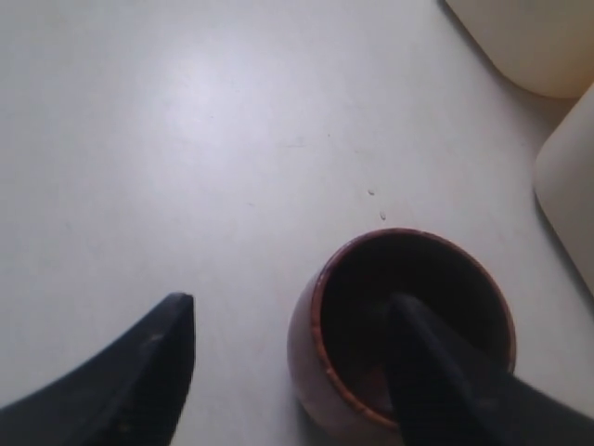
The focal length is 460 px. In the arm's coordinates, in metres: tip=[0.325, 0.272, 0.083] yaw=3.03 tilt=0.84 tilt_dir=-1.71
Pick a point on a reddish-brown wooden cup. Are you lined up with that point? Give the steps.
Reddish-brown wooden cup: at (335, 344)
Spot straight below the gripper: (285, 359)
Gap right in the image ~ 0.023 m
Gap up in the image ~ 0.012 m
Image right, in the arm's axes = (cos(yaw), sin(yaw)) = (cos(3.03), sin(3.03)) = (-0.994, 0.111)
Image up, in the arm's axes = (-sin(yaw), cos(yaw)) = (-0.111, -0.994)
Move = gap right * image right + gap up * image up = 0.023 * (-0.994, 0.111) + 0.012 * (-0.111, -0.994) = (-0.024, -0.009) m
Target = tip + move = (0.325, 0.272) + (-0.024, -0.009) = (0.301, 0.263) m
Length of the move = sqrt((-0.024)**2 + (-0.009)**2) = 0.026 m
Lined up (within 0.02 m)? 0.026 >= 0.02, so no
